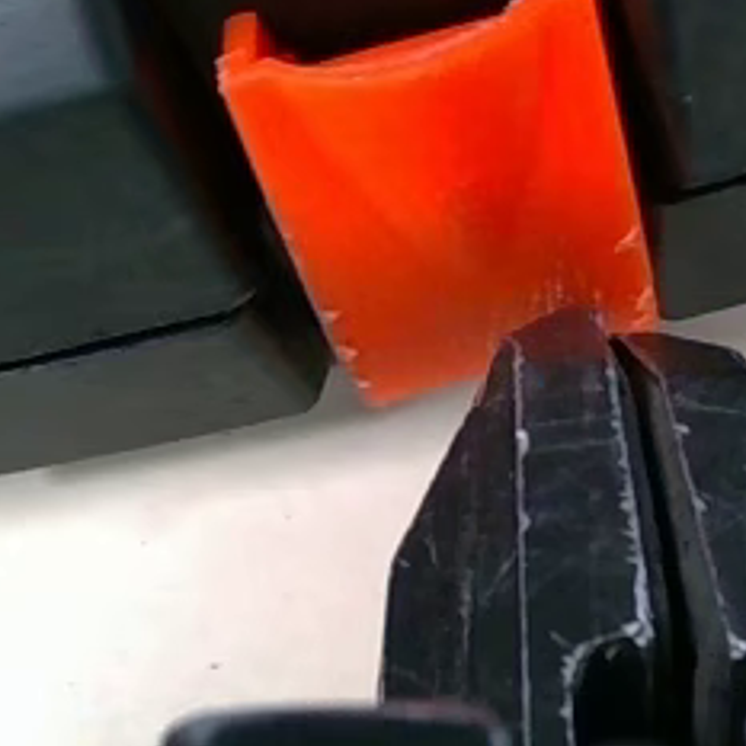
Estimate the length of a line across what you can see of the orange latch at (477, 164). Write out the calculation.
True size ≈ 2.4 cm
Edges: (274, 220), (623, 125)
Apparent size = √((623 - 274)² + (220 - 125)²) = 362 px
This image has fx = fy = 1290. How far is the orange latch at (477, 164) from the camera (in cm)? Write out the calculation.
Distance from the camera = focal length · true size / apparent size = 1290 · 2.4 / 362 = 8.6 cm
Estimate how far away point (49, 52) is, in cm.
7.1
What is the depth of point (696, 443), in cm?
8.1
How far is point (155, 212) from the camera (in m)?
0.083
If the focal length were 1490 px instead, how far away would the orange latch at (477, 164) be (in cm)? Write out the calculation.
Distance from the camera = focal length · true size / apparent size = 1490 · 2.4 / 362 = 9.9 cm
